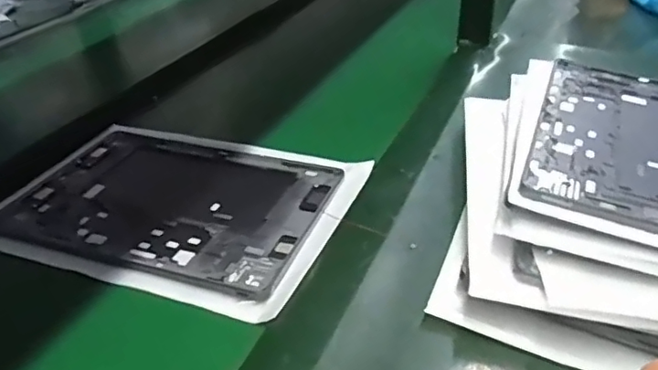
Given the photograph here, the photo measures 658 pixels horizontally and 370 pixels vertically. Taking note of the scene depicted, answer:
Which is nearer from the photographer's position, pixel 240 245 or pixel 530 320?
pixel 530 320

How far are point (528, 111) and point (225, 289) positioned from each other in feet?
0.98

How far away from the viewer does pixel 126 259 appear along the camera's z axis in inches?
16.57

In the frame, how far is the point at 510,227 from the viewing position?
37.2cm

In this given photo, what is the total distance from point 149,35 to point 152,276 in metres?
0.99

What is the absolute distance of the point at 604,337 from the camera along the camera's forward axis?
34.2 cm

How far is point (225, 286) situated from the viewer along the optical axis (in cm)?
39.1

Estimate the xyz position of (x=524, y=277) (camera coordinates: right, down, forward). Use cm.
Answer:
(12.4, 5.9, 35.6)

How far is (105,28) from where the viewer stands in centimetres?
107.5

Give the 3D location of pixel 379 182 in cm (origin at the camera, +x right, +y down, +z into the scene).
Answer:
(4.4, -0.2, 48.8)

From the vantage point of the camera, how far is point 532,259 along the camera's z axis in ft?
1.20

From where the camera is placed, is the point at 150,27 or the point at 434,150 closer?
the point at 434,150

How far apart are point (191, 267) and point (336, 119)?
1.314 ft

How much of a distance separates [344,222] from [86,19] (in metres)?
0.83

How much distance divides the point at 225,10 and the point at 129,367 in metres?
1.26

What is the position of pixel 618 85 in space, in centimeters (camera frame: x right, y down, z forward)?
(27.5, -9.5, 52.9)

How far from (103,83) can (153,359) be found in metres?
0.91

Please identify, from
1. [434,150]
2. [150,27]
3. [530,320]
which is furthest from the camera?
[150,27]

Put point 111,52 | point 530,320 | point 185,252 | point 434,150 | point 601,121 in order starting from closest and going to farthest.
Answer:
point 530,320 → point 185,252 → point 601,121 → point 434,150 → point 111,52

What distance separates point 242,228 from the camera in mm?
447

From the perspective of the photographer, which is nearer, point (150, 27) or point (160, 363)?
point (160, 363)

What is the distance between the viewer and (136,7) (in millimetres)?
1097

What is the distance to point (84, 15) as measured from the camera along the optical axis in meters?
1.01
